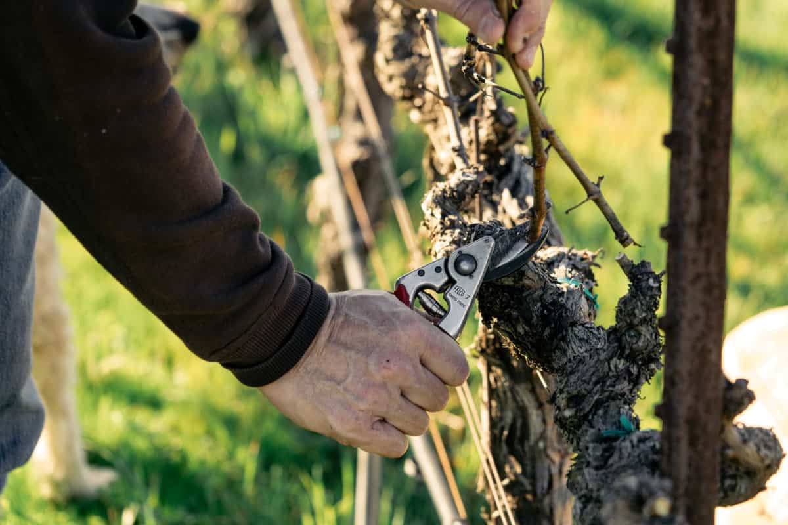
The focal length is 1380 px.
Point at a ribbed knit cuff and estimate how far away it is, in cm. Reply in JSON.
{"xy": [289, 344], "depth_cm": 78.9}
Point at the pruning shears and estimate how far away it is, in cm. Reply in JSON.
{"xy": [463, 277], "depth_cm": 84.4}
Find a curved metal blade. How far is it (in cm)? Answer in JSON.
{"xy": [515, 256], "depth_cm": 83.3}
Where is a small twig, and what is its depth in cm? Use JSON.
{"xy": [568, 156], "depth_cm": 78.1}
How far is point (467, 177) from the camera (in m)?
0.91
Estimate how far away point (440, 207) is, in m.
0.90
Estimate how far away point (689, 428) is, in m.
0.69
